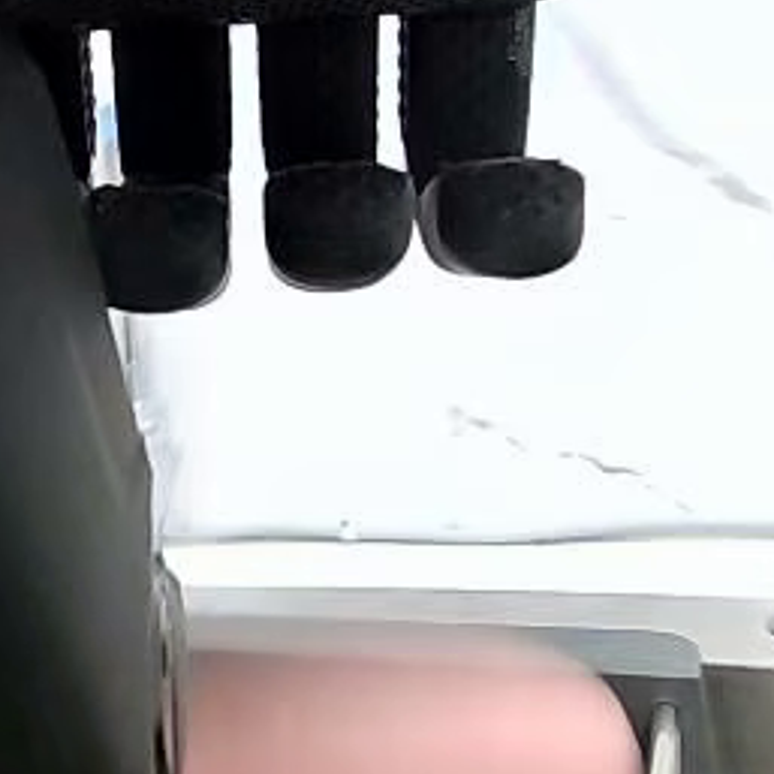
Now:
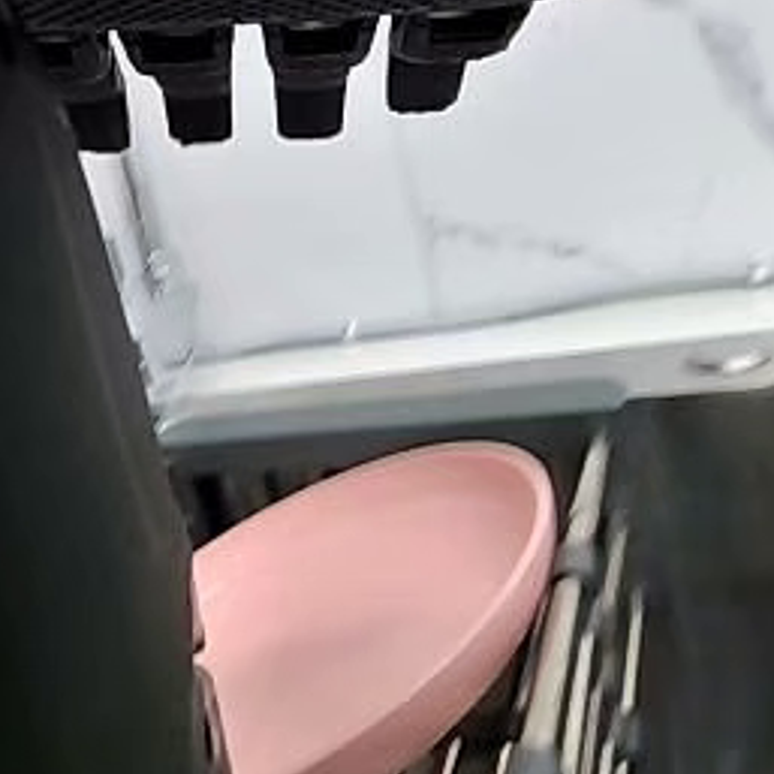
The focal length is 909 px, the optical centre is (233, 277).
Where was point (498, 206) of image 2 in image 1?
[532, 406]
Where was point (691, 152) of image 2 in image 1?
[761, 371]
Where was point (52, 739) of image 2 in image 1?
on the gripper
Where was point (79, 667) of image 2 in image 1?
on the gripper
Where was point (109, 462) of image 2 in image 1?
on the gripper
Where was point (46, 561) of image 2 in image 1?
on the gripper
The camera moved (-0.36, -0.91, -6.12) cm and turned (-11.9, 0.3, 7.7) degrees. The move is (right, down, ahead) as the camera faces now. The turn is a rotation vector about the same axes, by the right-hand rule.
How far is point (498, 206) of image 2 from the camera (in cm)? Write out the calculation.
Same point in image 1: (532, 406)
Lens distortion: small
Without the rotation = (532, 406) rotated by (11.9, -0.3, -7.7) degrees = (528, 176)
Shift in x = 528 − 498 = 30 px
Pixels from centre = 528 − 233 = 295 px
Depth = (focal length × move right − pixels from centre × move ahead) ÷ shift = (909 × (-0.36) − 295 × (-6.12)) ÷ 30 = (-327.24 − (-1805.4)) ÷ 30 = 1478.16 ÷ 30 = 49.3 cm
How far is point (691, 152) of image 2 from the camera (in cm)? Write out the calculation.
Same point in image 1: (761, 371)
Lens distortion: small
Without the rotation = (761, 371) rotated by (11.9, -0.3, -7.7) degrees = (754, 110)
Shift in x = 754 − 691 = 63 px
Pixels from centre = 754 − 233 = 521 px
Depth = (focal length × move right − pixels from centre × move ahead) ÷ shift = (909 × (-0.36) − 521 × (-6.12)) ÷ 63 = (-327.24 − (-3188.52)) ÷ 63 = 2861.28 ÷ 63 = 45.4 cm
